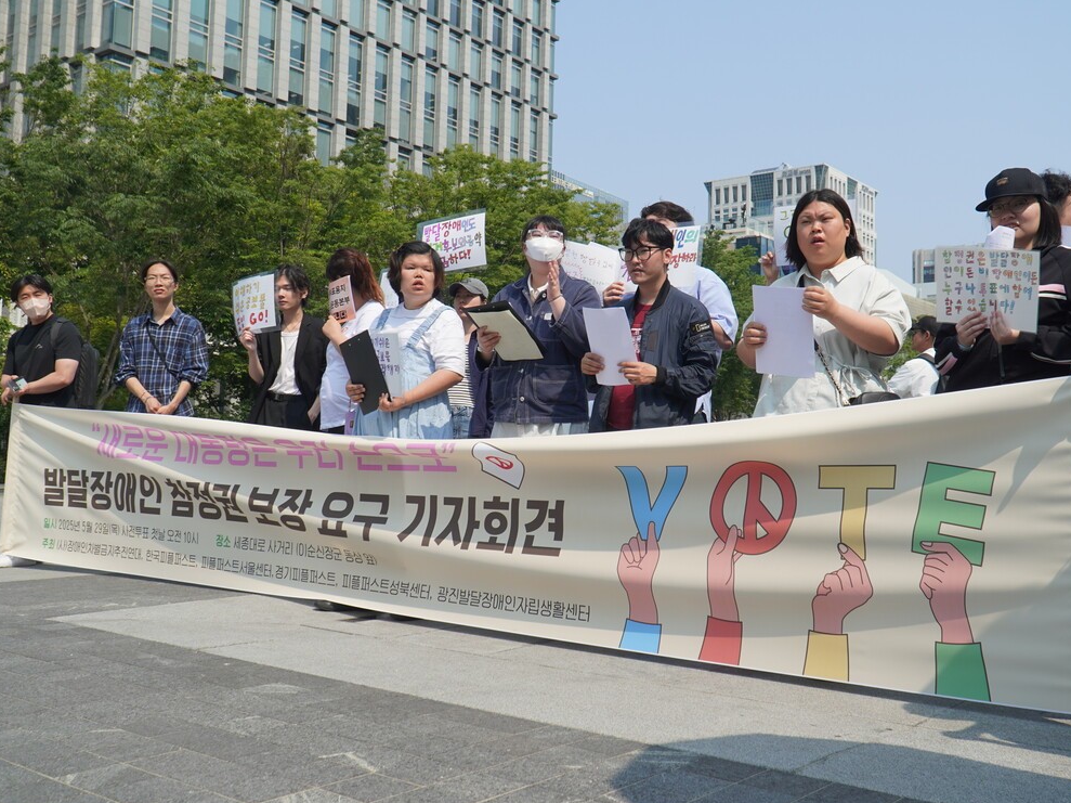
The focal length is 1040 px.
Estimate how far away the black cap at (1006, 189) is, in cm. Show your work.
Edge pixels: (975, 207), (1047, 193)
Real span ≈ 22.7 cm
Apparent span = √((1047 − 975)² + (207 − 193)²) = 73 px
Depth = focal length × real span ÷ apparent span = 1040 × 22.7 ÷ 73 = 323.4 cm
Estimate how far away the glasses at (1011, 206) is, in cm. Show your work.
Edge pixels: (988, 211), (1035, 200)
Real span ≈ 15.0 cm
Apparent span = √((1035 − 988)² + (211 − 200)²) = 48 px
Depth = focal length × real span ÷ apparent span = 1040 × 15.0 ÷ 48 = 325.0 cm
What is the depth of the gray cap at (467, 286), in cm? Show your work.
Edge pixels: (448, 287), (488, 291)
Real span ≈ 22.6 cm
Apparent span = √((488 − 448)² + (291 − 287)²) = 40 px
Depth = focal length × real span ÷ apparent span = 1040 × 22.6 ÷ 40 = 587.6 cm
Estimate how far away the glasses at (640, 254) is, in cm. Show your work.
Edge pixels: (622, 255), (661, 249)
Real span ≈ 14.8 cm
Apparent span = √((661 − 622)² + (255 − 249)²) = 39 px
Depth = focal length × real span ÷ apparent span = 1040 × 14.8 ÷ 39 = 394.7 cm
